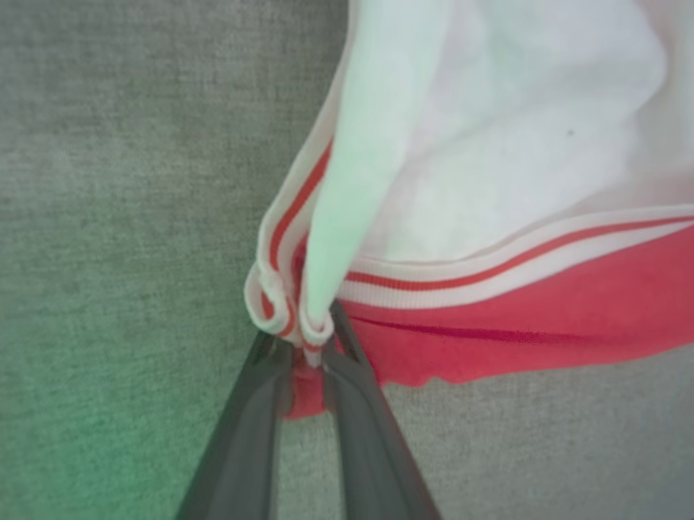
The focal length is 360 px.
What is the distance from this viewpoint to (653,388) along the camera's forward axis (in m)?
0.15

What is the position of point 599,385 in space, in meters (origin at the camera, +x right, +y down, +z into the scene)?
(0.093, 0.046, 0.138)

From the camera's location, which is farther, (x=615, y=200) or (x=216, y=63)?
(x=615, y=200)

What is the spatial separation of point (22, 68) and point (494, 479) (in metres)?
0.18

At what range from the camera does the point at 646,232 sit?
123 mm

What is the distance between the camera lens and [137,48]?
0.233 ft

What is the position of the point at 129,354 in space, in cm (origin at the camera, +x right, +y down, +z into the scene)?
(-5.5, 2.4, 8.5)

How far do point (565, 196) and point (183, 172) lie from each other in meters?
0.11

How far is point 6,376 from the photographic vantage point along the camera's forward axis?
0.248 ft

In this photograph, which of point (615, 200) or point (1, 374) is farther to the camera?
point (615, 200)

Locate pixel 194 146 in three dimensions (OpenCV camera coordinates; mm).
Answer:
(-36, -27, 79)

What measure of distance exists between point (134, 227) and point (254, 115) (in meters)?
0.04

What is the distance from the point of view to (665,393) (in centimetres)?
15.2

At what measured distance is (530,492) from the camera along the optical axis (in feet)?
0.46

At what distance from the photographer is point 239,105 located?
81 millimetres

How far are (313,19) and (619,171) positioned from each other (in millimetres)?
102

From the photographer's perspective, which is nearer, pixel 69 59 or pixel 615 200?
pixel 69 59

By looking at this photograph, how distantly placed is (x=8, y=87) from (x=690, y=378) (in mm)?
247

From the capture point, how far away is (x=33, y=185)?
0.229ft

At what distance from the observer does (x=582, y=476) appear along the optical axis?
14.8 cm

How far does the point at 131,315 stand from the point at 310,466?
2.80 inches
